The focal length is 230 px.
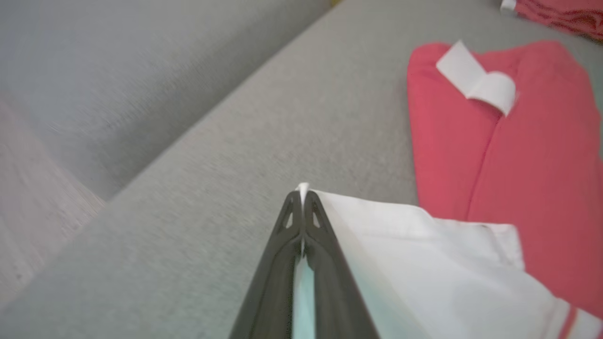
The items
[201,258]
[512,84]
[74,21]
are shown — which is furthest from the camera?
[74,21]

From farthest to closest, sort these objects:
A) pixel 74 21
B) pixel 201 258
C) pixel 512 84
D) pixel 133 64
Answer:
pixel 74 21 → pixel 133 64 → pixel 512 84 → pixel 201 258

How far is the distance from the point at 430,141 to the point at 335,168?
65 millimetres

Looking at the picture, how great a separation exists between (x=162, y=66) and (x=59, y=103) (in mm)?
132

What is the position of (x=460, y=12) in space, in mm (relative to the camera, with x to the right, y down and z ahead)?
(193, -202, 267)

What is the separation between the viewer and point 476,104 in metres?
0.161

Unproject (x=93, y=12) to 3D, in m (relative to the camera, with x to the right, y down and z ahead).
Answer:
(-0.319, -0.256, 0.332)

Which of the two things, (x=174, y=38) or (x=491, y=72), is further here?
(x=174, y=38)

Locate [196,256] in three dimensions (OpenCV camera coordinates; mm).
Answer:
(-64, 47, 139)

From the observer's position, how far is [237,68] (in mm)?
346

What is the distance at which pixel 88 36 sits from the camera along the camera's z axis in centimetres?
30.6

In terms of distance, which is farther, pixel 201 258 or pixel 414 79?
pixel 414 79

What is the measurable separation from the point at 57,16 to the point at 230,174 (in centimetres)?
46.0

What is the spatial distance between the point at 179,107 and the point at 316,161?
0.767ft

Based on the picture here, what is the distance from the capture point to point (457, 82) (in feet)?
0.534

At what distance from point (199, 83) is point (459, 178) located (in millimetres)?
322

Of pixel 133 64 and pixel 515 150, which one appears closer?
pixel 515 150

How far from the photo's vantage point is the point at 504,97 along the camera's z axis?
6.06 inches

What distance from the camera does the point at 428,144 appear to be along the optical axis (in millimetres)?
149

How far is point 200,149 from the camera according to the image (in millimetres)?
190

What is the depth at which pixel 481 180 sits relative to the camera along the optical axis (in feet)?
0.453

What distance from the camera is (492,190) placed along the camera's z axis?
0.133 meters

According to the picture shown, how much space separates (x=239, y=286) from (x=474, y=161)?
162 millimetres
